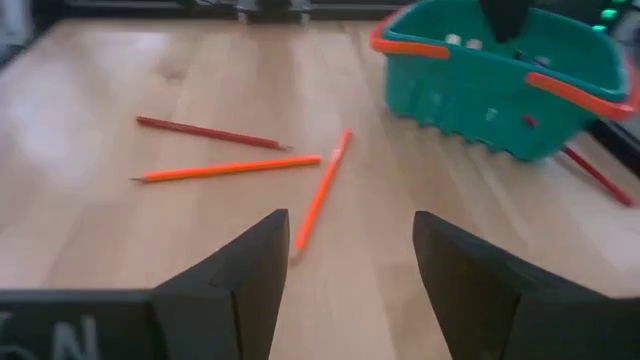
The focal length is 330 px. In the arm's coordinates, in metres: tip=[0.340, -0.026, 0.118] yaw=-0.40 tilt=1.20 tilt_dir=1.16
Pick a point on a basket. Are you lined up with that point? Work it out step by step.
Basket: pixel (498, 96)
Where the gripper would land, going straight down: below the image
Offset right in the image ≈ 0.148 m
Offset up in the image ≈ 0.195 m
Image right, in the arm's axes = (cos(yaw), sin(yaw)) = (cos(-0.40), sin(-0.40)) = (0.921, -0.389)
Image up, in the arm's axes = (-sin(yaw), cos(yaw)) = (0.389, 0.921)
Move = offset right · image right + offset up · image up = 0.148 · (0.921, -0.389) + 0.195 · (0.389, 0.921) = (0.212, 0.122) m
New position = tip + move = (0.340, -0.026) + (0.212, 0.122) = (0.552, 0.096) m
Length of the move = √(0.212² + 0.122²) = 0.245 m
Lined up (within 0.02 m)? 0.245 ≥ 0.02, so no
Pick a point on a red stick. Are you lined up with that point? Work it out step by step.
Red stick: pixel (156, 123)
Where the gripper would land, going straight down: below the image
Offset right in the image ≈ -0.183 m
Offset up in the image ≈ 0.228 m
Image right, in the arm's axes = (cos(yaw), sin(yaw)) = (cos(-0.40), sin(-0.40)) = (0.921, -0.389)
Image up, in the arm's axes = (-sin(yaw), cos(yaw)) = (0.389, 0.921)
Move = offset right · image right + offset up · image up = -0.183 · (0.921, -0.389) + 0.228 · (0.389, 0.921) = (-0.080, 0.281) m
New position = tip + move = (0.340, -0.026) + (-0.080, 0.281) = (0.260, 0.255) m
Length of the move = √((-0.080)² + 0.281²) = 0.292 m
Lined up (within 0.02 m)? 0.292 ≥ 0.02, so no
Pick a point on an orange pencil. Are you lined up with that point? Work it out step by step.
Orange pencil: pixel (338, 151)
Where the gripper would land, going straight down: below the image
Offset right in the image ≈ 0.011 m
Offset up in the image ≈ 0.195 m
Image right, in the arm's axes = (cos(yaw), sin(yaw)) = (cos(-0.40), sin(-0.40)) = (0.921, -0.389)
Image up, in the arm's axes = (-sin(yaw), cos(yaw)) = (0.389, 0.921)
Move = offset right · image right + offset up · image up = 0.011 · (0.921, -0.389) + 0.195 · (0.389, 0.921) = (0.086, 0.175) m
New position = tip + move = (0.340, -0.026) + (0.086, 0.175) = (0.426, 0.149) m
Length of the move = √(0.086² + 0.175²) = 0.195 m
Lined up (within 0.02 m)? 0.195 ≥ 0.02, so no
